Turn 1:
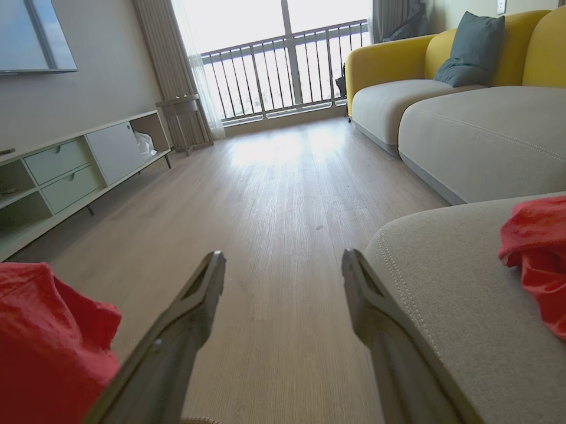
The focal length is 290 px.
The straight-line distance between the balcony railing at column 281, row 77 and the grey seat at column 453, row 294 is 3.33 meters.
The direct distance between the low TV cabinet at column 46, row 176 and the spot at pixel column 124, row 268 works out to 0.61 meters.
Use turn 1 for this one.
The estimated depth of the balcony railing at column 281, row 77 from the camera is 3.22 meters.
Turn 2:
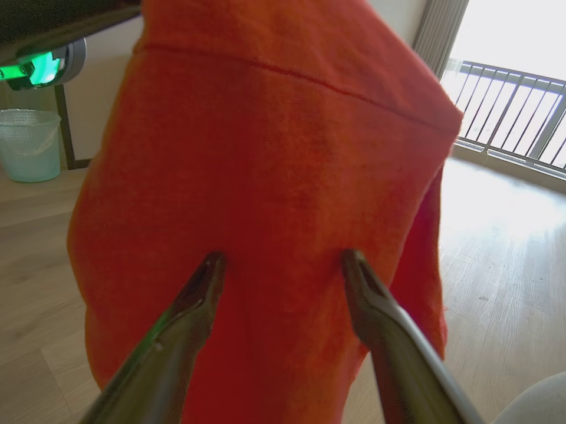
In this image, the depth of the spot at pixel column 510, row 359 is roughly 0.77 meters.
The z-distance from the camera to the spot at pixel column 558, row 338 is 0.87 meters.
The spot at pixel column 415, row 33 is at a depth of 2.71 meters.
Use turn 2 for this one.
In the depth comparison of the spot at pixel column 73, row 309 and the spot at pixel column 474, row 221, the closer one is the spot at pixel column 73, row 309.
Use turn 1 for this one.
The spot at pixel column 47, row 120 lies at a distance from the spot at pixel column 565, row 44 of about 2.51 meters.
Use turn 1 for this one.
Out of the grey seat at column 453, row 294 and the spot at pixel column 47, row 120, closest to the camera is the grey seat at column 453, row 294.
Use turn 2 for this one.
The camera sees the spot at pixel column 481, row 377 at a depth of 0.70 meters.
